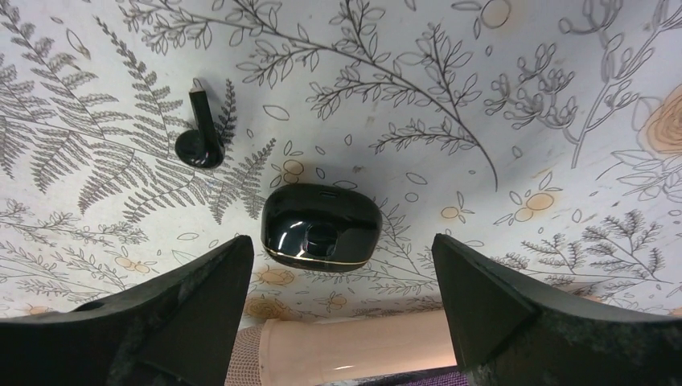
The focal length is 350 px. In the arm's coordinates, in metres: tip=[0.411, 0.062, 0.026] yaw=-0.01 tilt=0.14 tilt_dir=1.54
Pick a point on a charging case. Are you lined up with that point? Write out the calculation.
Charging case: pixel (320, 229)
Where the gripper would land: (342, 237)
Offset right in the image ≈ -0.009 m
Offset up in the image ≈ 0.004 m
Image right, in the arm's axes = (cos(yaw), sin(yaw)) = (cos(-0.01), sin(-0.01)) = (1.000, -0.010)
Image up, in the arm's axes = (-sin(yaw), cos(yaw)) = (0.010, 1.000)
Move = offset right × image right + offset up × image up = -0.009 × (1.000, -0.010) + 0.004 × (0.010, 1.000) = (-0.009, 0.004) m
New position = tip + move = (0.411, 0.062) + (-0.009, 0.004) = (0.402, 0.066) m
Length of the move = √((-0.009)² + 0.004²) = 0.010 m
Lined up (within 0.02 m)? 0.010 < 0.02, so yes
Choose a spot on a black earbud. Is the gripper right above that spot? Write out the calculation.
Black earbud: pixel (199, 149)
Where the gripper would land: (342, 237)
Offset right in the image ≈ -0.054 m
Offset up in the image ≈ 0.038 m
Image right, in the arm's axes = (cos(yaw), sin(yaw)) = (cos(-0.01), sin(-0.01)) = (1.000, -0.010)
Image up, in the arm's axes = (-sin(yaw), cos(yaw)) = (0.010, 1.000)
Move = offset right × image right + offset up × image up = -0.054 × (1.000, -0.010) + 0.038 × (0.010, 1.000) = (-0.054, 0.039) m
New position = tip + move = (0.411, 0.062) + (-0.054, 0.039) = (0.357, 0.101) m
Length of the move = √((-0.054)² + 0.039²) = 0.067 m
Lined up (within 0.02 m)? 0.067 ≥ 0.02, so no
